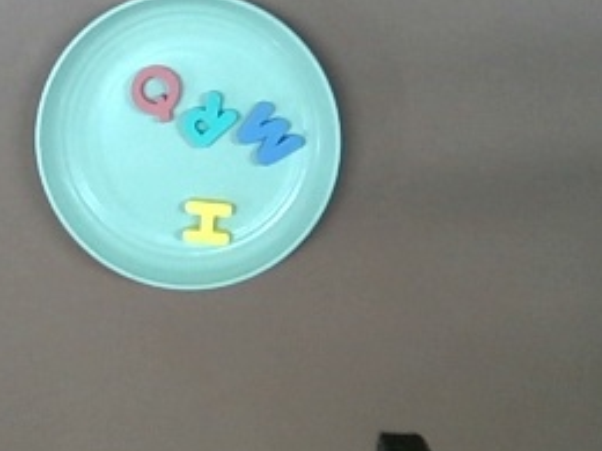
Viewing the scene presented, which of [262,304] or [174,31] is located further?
[262,304]

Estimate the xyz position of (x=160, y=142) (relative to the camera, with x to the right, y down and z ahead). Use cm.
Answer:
(-9.5, -5.7, 60.1)

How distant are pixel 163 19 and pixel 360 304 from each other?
0.24 metres

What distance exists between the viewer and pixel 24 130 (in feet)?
1.95

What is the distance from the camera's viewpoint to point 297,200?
61.0cm

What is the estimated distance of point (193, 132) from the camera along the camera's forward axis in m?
0.59

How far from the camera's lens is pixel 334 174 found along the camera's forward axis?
591 millimetres

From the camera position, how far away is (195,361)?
2.131 ft

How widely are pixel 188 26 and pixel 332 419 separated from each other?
0.30 meters

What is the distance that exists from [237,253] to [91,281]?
0.350 feet

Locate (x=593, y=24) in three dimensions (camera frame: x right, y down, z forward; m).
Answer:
(0.189, -0.133, 0.607)

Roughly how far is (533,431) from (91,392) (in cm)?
31.7

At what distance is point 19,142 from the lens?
1.955 ft

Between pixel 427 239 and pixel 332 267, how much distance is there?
0.221 feet

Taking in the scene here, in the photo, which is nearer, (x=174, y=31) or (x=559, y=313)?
(x=174, y=31)

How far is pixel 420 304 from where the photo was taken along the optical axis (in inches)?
25.60

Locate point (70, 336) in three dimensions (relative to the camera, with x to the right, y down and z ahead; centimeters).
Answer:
(-16.6, 8.0, 63.7)

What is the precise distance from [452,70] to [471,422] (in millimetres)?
252

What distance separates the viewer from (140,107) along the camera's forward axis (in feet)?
1.94

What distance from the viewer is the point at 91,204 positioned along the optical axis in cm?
60.1
